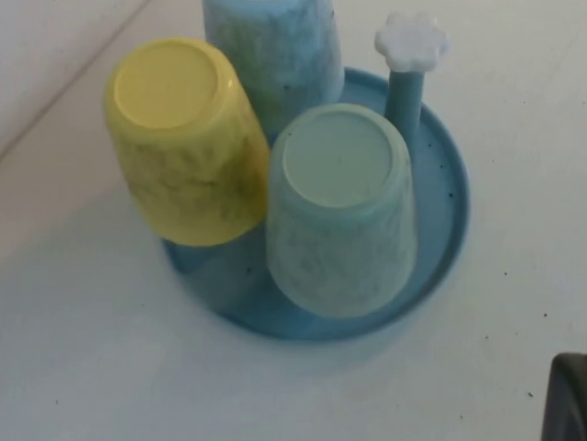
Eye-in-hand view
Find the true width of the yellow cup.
2.6 inches

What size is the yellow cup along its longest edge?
3.9 inches

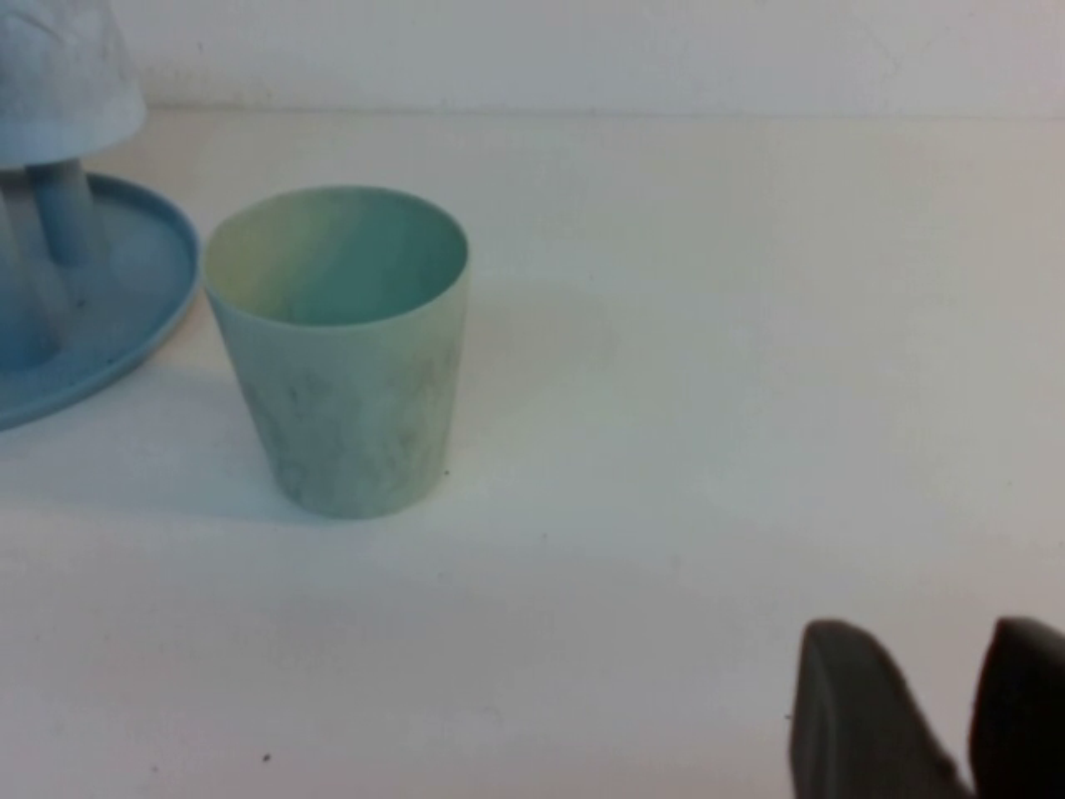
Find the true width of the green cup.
2.7 inches

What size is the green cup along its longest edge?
4.1 inches

